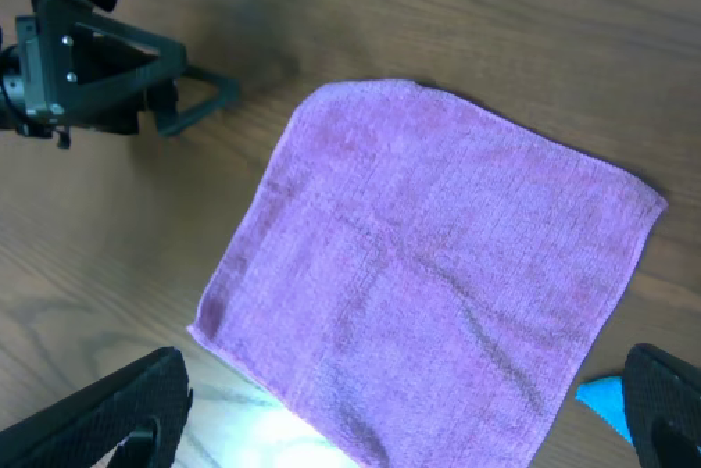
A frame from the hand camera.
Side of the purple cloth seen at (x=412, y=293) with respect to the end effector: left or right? right
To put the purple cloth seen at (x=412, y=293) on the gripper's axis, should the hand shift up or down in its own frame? down
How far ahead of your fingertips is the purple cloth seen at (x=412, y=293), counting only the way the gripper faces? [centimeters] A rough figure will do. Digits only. 23
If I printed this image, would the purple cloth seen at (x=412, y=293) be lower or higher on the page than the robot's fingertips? higher
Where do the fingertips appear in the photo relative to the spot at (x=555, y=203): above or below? below
